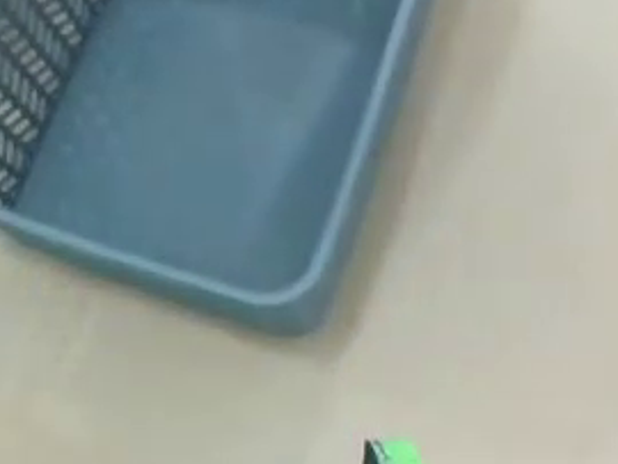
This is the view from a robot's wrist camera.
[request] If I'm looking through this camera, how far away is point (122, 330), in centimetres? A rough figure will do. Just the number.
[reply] 46
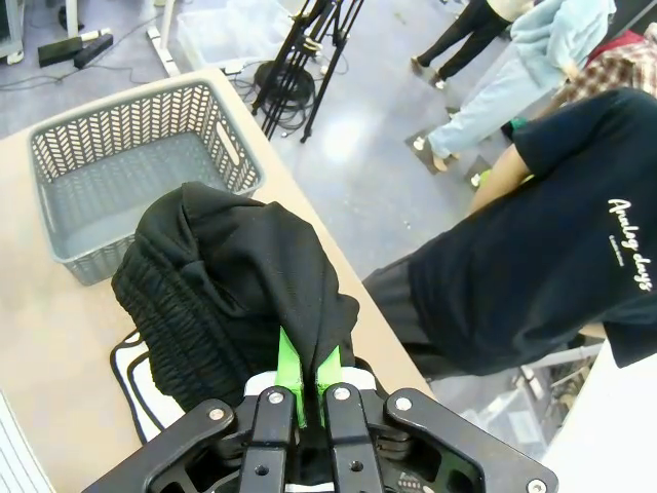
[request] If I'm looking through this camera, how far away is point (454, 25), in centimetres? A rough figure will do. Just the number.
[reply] 236
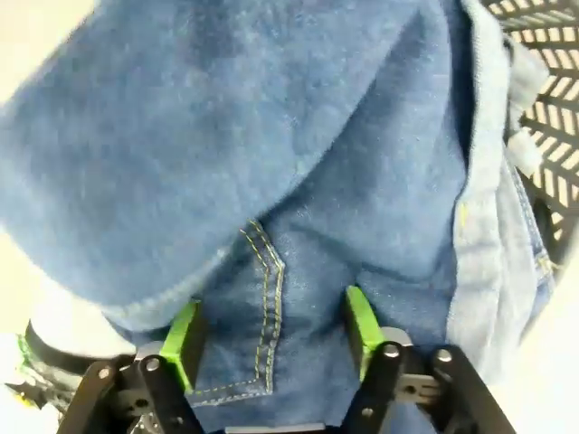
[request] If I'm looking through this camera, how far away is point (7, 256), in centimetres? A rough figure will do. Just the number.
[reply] 30
